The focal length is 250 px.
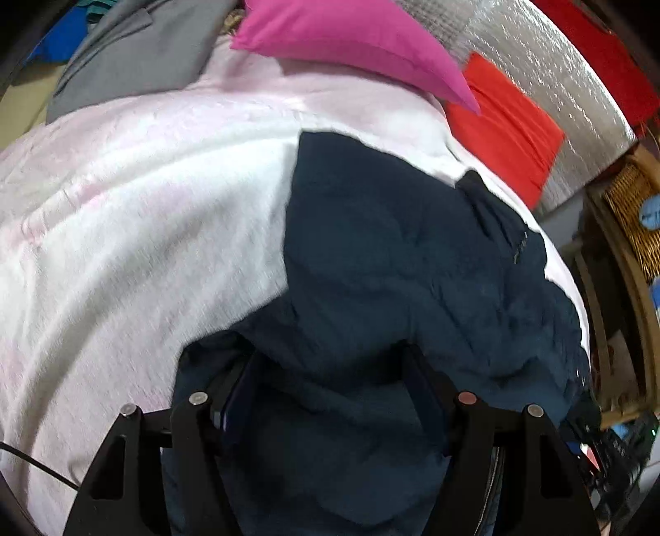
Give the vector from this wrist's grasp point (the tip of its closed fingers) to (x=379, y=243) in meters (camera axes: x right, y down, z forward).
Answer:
(0.029, -0.058, 0.012)

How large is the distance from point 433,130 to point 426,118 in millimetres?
24

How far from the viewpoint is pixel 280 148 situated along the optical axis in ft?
0.685

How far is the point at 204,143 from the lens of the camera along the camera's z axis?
0.181 meters

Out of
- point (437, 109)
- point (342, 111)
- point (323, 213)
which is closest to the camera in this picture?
point (323, 213)

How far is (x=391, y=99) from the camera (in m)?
0.299

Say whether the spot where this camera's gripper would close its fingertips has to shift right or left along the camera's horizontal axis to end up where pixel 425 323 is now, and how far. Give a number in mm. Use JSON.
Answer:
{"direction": "right", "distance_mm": 52}

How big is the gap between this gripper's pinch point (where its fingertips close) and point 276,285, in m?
0.051

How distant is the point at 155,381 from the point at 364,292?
12.0cm

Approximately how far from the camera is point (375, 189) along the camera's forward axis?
15.8 cm

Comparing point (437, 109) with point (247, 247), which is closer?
point (247, 247)

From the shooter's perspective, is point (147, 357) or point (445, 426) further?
point (147, 357)

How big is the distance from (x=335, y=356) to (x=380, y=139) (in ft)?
1.038

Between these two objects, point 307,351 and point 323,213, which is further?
point 323,213

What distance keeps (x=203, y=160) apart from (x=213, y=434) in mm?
194

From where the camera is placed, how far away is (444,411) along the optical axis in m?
0.069

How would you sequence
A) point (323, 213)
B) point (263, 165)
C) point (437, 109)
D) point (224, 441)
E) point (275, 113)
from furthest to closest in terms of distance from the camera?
point (437, 109) > point (275, 113) > point (263, 165) > point (323, 213) > point (224, 441)

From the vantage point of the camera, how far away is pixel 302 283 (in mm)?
126

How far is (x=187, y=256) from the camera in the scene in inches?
5.28

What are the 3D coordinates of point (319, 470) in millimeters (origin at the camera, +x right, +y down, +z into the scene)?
(-5, 84, 91)

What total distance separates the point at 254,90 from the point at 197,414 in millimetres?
376

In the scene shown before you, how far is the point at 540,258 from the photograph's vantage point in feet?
0.810

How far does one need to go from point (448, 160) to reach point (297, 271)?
400 mm

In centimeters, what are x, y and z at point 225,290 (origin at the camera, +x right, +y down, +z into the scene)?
(-5.9, 0.4, 13.7)

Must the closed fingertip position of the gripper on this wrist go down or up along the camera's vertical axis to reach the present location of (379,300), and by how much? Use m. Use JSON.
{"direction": "up", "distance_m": 0.026}

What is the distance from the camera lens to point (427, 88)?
28.1cm

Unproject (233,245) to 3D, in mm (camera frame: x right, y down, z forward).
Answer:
(-60, -24, 150)
